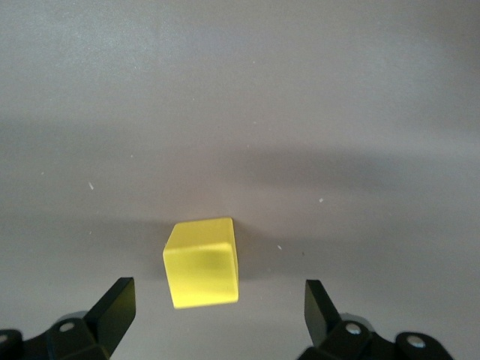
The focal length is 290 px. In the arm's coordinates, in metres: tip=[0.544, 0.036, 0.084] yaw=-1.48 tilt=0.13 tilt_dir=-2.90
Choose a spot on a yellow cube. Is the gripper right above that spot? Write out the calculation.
Yellow cube: pixel (200, 262)
Going straight down, the gripper lands at: (224, 251)
Gap right in the image ≈ -0.017 m
Gap up in the image ≈ -0.009 m
Image right, in the arm's axes = (cos(yaw), sin(yaw)) = (cos(-1.48), sin(-1.48)) = (0.091, -0.996)
Image up, in the arm's axes = (-sin(yaw), cos(yaw)) = (0.996, 0.091)
Move = gap right × image right + gap up × image up = -0.017 × (0.091, -0.996) + (-0.009) × (0.996, 0.091) = (-0.011, 0.016) m
Goal = tip + move = (0.544, 0.036) + (-0.011, 0.016) = (0.533, 0.052) m
Length of the move = √((-0.011)² + 0.016²) = 0.019 m
Lined up (within 0.02 m)? 0.019 < 0.02, so yes
